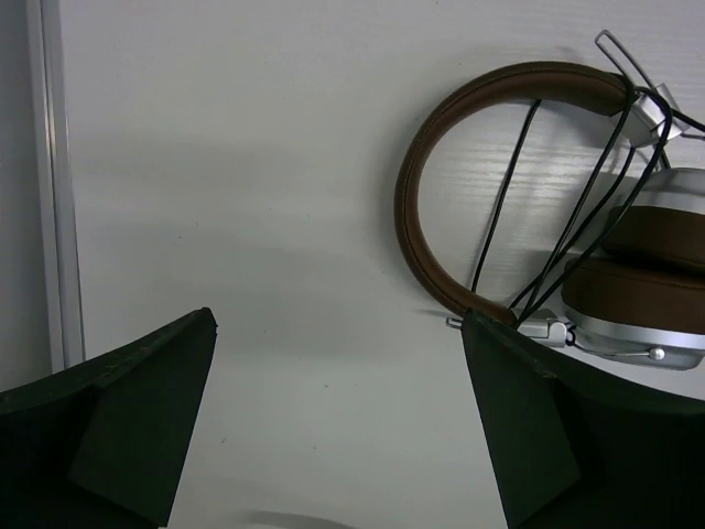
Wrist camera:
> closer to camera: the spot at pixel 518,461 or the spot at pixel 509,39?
the spot at pixel 518,461
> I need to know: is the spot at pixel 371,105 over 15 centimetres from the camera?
yes
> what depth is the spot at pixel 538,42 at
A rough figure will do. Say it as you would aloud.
twenty-four centimetres
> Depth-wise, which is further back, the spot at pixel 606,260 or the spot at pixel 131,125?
the spot at pixel 131,125
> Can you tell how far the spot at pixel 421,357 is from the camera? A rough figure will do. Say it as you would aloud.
twenty-eight centimetres
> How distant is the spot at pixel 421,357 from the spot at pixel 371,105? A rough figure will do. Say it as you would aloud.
sixteen centimetres
